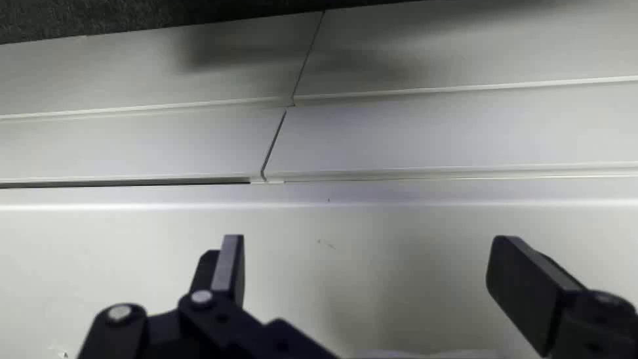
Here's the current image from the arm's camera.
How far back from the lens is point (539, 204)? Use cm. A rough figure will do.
35 cm
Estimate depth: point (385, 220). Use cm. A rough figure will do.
37 cm
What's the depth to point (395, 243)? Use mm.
384 mm
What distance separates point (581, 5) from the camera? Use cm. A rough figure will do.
81 cm
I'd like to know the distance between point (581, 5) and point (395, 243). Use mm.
658 mm
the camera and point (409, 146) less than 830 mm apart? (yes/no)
yes
